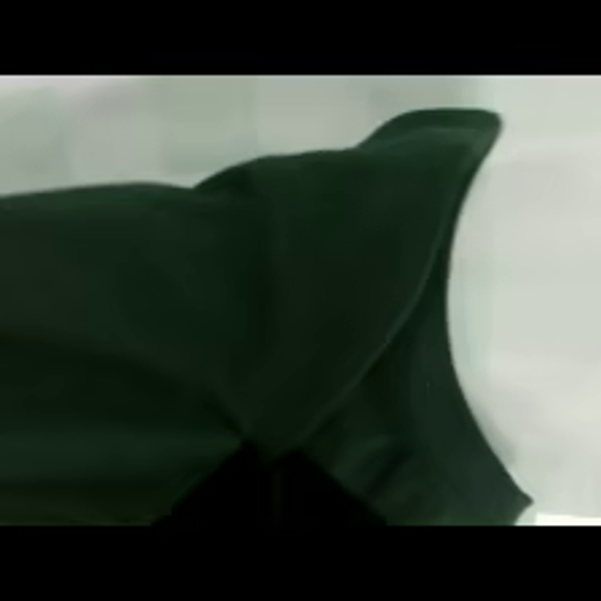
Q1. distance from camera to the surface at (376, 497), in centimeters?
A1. Approximately 26.3 cm

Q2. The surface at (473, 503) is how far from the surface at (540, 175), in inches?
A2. Approximately 5.3 in

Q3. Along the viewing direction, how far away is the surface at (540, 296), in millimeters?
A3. Approximately 220 mm

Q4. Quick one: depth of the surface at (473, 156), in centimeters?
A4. Approximately 20.7 cm

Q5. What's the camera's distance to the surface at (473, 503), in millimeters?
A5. Approximately 259 mm

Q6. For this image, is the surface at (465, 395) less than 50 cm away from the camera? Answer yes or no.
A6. Yes

